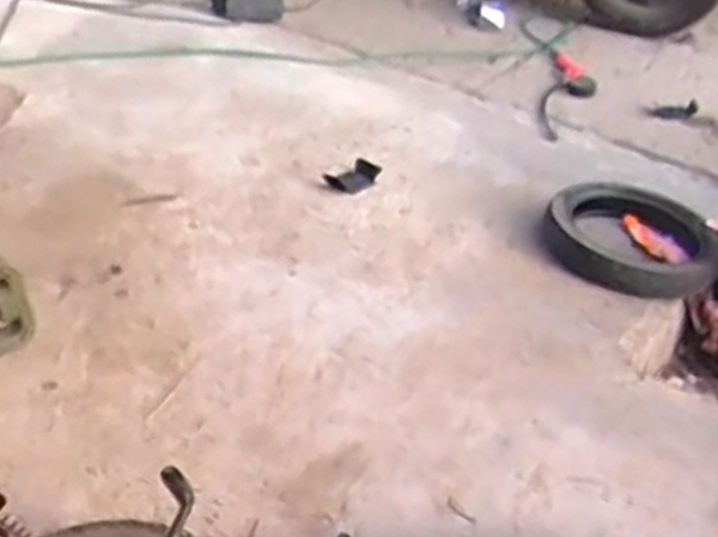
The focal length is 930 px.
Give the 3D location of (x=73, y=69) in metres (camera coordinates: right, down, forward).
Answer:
(-0.636, -0.443, 2.209)

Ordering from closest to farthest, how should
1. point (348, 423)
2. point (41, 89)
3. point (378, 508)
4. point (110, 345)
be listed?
point (378, 508)
point (348, 423)
point (110, 345)
point (41, 89)

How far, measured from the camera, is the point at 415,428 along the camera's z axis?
1282mm

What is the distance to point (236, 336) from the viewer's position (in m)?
1.429

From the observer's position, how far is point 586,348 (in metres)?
1.509

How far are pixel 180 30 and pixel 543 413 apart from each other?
1.683 m

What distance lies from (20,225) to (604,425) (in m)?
1.022

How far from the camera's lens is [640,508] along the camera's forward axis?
1175 millimetres

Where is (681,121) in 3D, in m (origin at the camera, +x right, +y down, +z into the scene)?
(0.860, -0.393, 2.437)

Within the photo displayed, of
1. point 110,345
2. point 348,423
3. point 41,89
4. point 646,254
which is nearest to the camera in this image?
point 348,423

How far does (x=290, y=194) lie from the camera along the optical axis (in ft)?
6.024

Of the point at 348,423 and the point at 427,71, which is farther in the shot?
the point at 427,71

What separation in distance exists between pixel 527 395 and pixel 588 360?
16.9cm

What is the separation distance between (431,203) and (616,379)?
60.2 centimetres

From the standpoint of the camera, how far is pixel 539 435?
131.0 centimetres

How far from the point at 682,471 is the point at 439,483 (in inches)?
14.07

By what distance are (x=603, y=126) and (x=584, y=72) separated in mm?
295

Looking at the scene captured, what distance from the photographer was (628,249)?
183.9cm

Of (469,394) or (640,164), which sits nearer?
(469,394)

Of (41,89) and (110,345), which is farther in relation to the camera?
(41,89)

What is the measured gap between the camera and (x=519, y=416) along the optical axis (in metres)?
1.330

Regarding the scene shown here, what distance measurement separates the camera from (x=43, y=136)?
1.962m

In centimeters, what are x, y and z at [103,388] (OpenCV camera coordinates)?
(-36.3, 17.3, 136.3)
